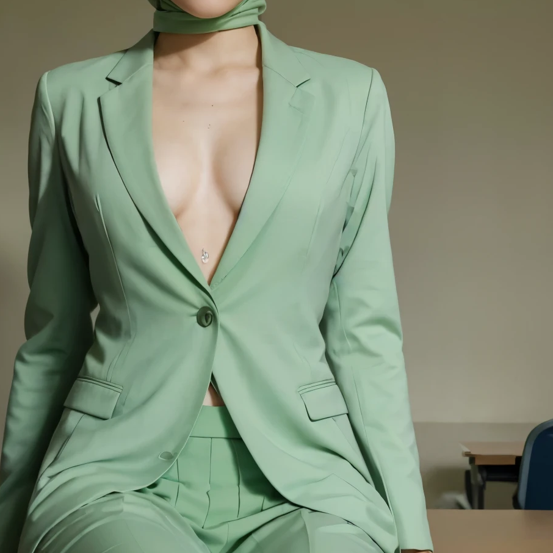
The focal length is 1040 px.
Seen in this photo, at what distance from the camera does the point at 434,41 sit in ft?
15.0

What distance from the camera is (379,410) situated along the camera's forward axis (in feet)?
4.56

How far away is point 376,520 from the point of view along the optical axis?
131 cm

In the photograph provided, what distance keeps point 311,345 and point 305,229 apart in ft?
0.49

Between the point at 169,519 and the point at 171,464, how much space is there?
2.8 inches

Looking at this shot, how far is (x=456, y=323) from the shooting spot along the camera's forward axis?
14.9ft

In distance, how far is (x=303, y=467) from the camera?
4.20 ft

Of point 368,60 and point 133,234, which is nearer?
point 133,234

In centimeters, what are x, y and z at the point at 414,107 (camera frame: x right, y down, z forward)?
(61, -75, 456)

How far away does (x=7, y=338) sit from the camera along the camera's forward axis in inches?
176

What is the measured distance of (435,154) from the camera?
4552 millimetres

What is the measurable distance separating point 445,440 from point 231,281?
3.32 meters

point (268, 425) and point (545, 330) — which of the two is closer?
point (268, 425)

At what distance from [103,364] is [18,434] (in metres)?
0.19

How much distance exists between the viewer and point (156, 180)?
1.30m

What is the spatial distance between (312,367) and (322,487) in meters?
0.15

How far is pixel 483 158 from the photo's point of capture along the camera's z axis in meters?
4.57

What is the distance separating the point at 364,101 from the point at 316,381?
1.28 ft

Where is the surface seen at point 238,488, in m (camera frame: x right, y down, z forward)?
(-0.05, 0.26, 1.29)

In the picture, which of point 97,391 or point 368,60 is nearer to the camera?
point 97,391

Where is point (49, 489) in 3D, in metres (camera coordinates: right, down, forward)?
(-0.27, 0.25, 1.25)
